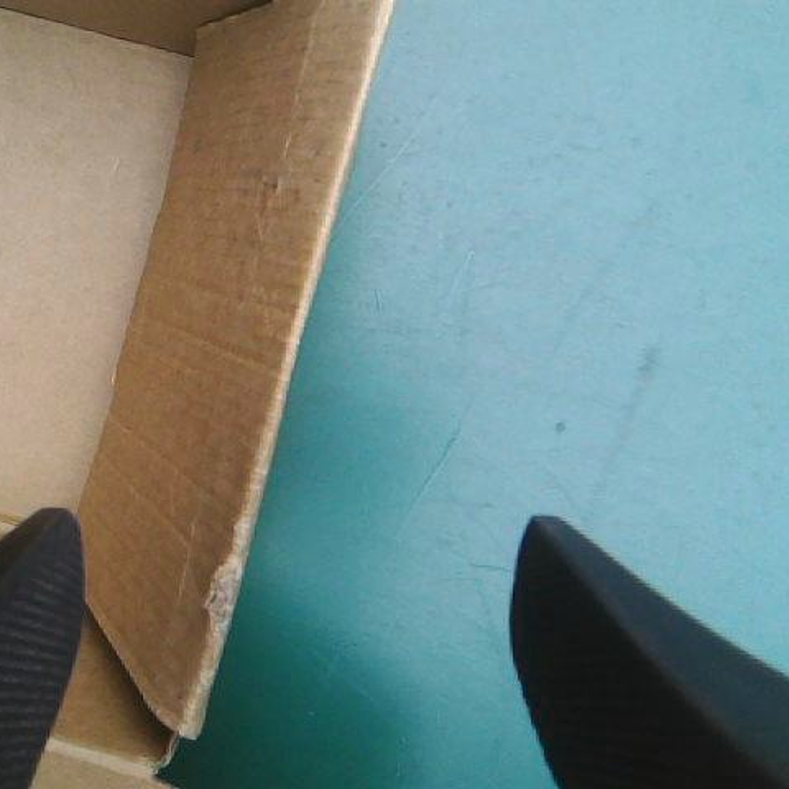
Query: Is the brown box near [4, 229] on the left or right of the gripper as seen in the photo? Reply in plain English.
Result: Pretty sure it's left.
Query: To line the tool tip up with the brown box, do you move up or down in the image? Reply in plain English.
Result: Up.
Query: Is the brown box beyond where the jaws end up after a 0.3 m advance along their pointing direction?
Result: no
